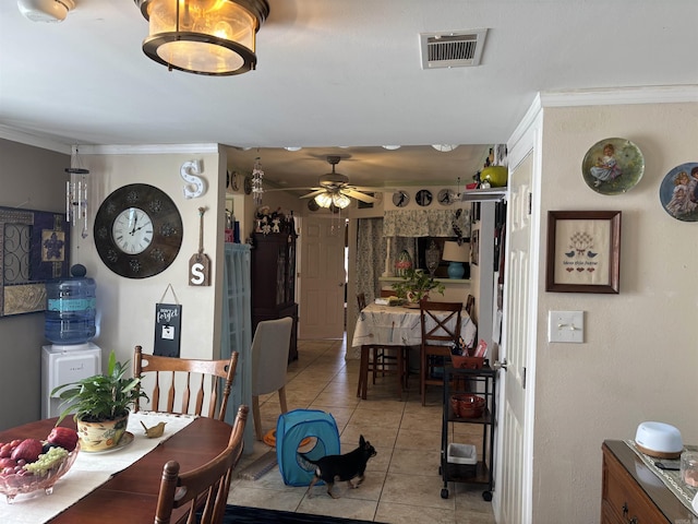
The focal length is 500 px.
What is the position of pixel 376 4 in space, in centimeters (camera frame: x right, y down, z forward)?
(7, -68, 133)

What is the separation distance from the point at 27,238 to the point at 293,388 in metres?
3.12

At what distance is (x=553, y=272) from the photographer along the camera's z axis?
6.51 feet

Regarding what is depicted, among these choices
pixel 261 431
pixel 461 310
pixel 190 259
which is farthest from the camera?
pixel 461 310

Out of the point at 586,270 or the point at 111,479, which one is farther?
the point at 586,270

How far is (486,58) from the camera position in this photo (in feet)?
5.47

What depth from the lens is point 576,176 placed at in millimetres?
1978

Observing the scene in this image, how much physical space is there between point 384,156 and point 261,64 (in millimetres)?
3182

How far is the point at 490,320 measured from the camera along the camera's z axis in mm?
4672

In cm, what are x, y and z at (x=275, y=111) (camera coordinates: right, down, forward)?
(-35, -71, 238)

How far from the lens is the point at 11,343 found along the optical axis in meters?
2.97

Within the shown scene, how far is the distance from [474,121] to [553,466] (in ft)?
5.27

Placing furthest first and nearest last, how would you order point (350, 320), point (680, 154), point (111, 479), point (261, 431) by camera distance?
point (350, 320), point (261, 431), point (680, 154), point (111, 479)

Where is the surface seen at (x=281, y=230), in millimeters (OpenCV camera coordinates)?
(-837, -388, 6258)

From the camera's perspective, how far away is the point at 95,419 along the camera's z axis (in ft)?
5.77

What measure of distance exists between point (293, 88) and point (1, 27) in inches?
38.4

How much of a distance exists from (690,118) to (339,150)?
307 centimetres

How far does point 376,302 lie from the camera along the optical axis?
5.80 metres

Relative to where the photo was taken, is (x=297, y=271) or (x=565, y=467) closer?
(x=565, y=467)

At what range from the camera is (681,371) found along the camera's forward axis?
1.92 m

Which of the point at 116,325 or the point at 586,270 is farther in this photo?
the point at 116,325

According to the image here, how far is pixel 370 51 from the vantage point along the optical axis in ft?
5.37

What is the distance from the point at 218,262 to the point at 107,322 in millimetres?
853
